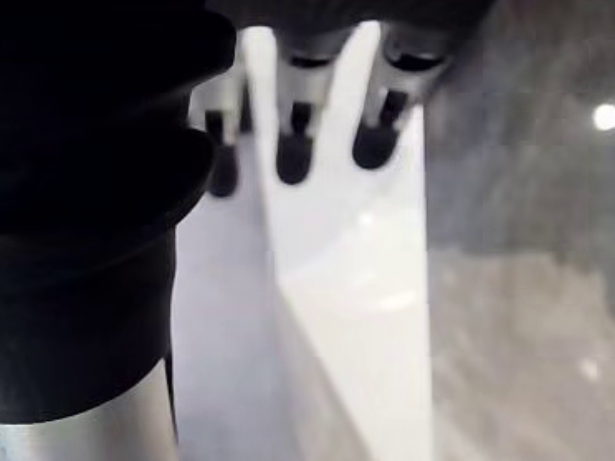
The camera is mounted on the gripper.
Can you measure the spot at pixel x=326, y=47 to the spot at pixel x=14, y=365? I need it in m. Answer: Approx. 0.084 metres.
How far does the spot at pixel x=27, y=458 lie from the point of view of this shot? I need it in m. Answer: Approx. 0.066 metres.
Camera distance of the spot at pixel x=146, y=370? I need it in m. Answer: Approx. 0.071 metres.
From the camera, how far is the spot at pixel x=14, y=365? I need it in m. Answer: Approx. 0.058 metres.
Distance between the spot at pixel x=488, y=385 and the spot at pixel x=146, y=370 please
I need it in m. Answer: Approx. 0.107 metres.
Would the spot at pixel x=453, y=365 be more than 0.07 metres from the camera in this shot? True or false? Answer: True.
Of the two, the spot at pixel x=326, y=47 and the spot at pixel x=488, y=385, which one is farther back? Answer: The spot at pixel x=488, y=385.
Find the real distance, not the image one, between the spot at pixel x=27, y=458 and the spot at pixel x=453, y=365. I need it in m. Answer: Approx. 0.130 metres.
